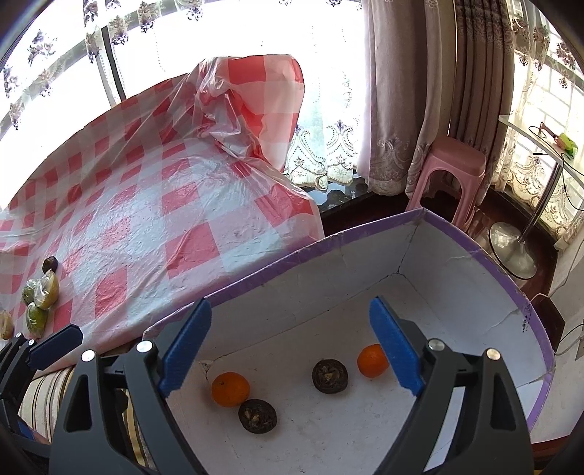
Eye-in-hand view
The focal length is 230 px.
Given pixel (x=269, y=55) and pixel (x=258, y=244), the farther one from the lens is pixel (x=269, y=55).
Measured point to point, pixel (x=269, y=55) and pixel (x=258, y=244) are 31 cm apart.
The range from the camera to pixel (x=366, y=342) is 23 cm.
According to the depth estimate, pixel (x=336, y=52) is 66 cm from the camera.
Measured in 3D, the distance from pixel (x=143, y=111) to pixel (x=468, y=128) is 153 cm.
